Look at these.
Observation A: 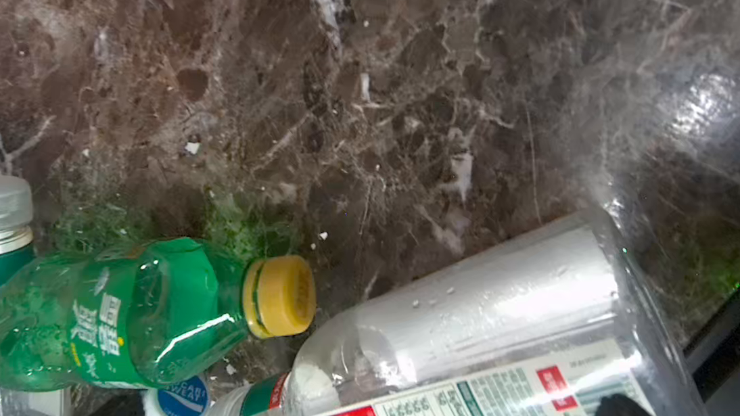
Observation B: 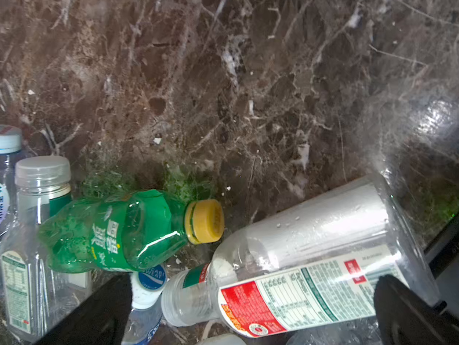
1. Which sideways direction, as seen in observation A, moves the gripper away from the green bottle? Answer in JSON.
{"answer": "right"}
